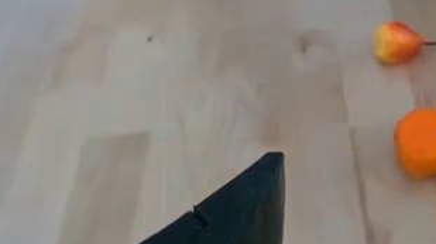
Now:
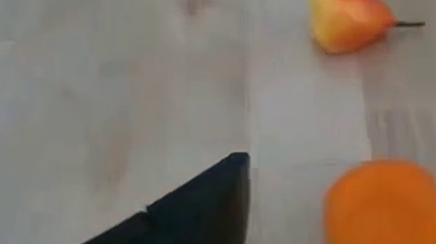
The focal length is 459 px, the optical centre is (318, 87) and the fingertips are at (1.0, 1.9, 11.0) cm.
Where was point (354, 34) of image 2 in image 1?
[402, 52]
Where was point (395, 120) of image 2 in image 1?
[431, 96]
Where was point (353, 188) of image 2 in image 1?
[407, 125]
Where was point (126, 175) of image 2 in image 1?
[280, 138]
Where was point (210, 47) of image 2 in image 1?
[318, 68]
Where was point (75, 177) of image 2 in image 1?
[252, 141]
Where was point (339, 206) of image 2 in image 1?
[401, 136]
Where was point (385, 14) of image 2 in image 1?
[419, 39]
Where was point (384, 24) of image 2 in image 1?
[419, 45]
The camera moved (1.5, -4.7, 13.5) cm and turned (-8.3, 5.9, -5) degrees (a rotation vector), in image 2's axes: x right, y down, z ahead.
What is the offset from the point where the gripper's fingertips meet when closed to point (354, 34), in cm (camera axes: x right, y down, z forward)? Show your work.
In image 1: (402, 52)
Lens distortion: small
Without the rotation = (402, 52) rotated by (8.3, -5.9, 5) degrees = (361, -10)
Parallax in y = -10 - 34 = -44 px
Pixels from centre = -10 - 87 = -97 px
Depth = (focal length * move down - pixels from centre * move ahead) / parallax = (459 * (-4.7) - (-97) * 13.5) / (-44) = (-2157.3 - (-1309.5)) / (-44) = -847.8 / (-44) = 19.3 cm
Right of the camera = (x - centre x) * depth / focal length = (354 - 318) * 19.3 / 459 = 1.5 cm
Down from the camera = (y - centre y) * depth / focal length = (34 - 87) * 19.3 / 459 = -2.2 cm
Offset = (right, down, depth) - fingertips = (1.5, -2.2, 19.3) - (1.0, 1.9, 11.0) = (0.5, -4.1, 8.3) cm
Between the fingers? no
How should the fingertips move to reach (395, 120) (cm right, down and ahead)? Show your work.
In image 1: (431, 96)
Lens distortion: small
Without the rotation = (431, 96) rotated by (8.3, -5.9, 5) degrees = (384, 37)
Parallax in y = 37 - 120 = -83 px
Pixels from centre = 37 - 87 = -50 px
Depth = (focal length * move down - pixels from centre * move ahead) / parallax = (459 * (-4.7) - (-50) * 13.5) / (-83) = (-2157.3 - (-675)) / (-83) = -1482.3 / (-83) = 17.9 cm
Right of the camera = (x - centre x) * depth / focal length = (395 - 318) * 17.9 / 459 = 3.0 cm
Down from the camera = (y - centre y) * depth / focal length = (120 - 87) * 17.9 / 459 = 1.3 cm
Offset = (right, down, depth) - fingertips = (3.0, 1.3, 17.9) - (1.0, 1.9, 11.0) = (2.0, -0.6, 6.9) cm
Between the fingers? no
